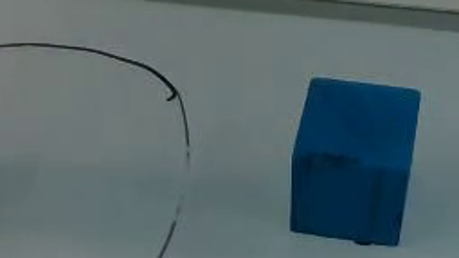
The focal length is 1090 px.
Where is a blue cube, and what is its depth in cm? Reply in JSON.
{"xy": [357, 129], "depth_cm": 46.6}
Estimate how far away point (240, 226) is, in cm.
50.0
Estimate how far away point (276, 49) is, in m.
0.582
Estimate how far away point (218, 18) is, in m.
0.599
